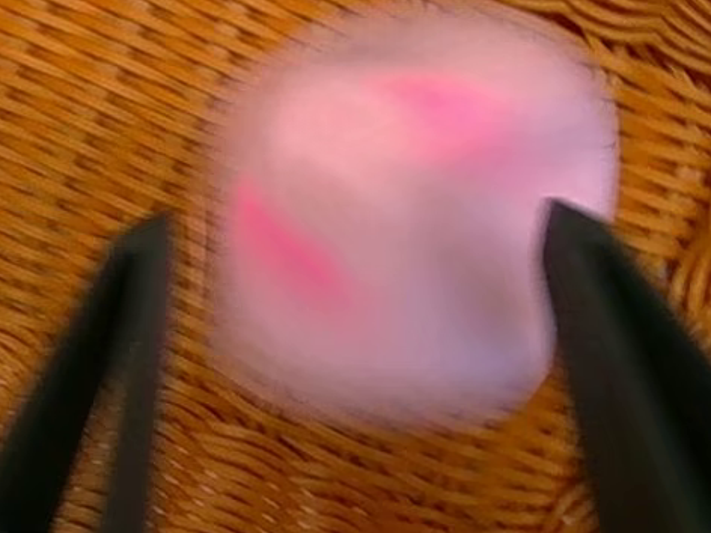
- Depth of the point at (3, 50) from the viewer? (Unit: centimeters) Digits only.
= 25.1
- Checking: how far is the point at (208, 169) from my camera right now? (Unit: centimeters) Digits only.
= 24.9
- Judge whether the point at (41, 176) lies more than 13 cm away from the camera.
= Yes.
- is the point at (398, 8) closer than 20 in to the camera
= Yes.
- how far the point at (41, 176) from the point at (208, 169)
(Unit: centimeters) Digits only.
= 4.5
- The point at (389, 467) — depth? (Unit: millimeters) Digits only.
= 250
